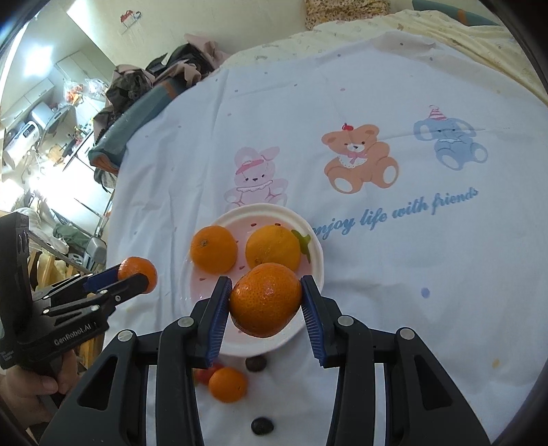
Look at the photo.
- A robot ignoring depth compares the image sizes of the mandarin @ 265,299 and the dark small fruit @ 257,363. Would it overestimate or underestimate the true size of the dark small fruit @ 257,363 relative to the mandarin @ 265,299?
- Underestimate.
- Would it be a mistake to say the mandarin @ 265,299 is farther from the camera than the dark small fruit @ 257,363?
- Yes.
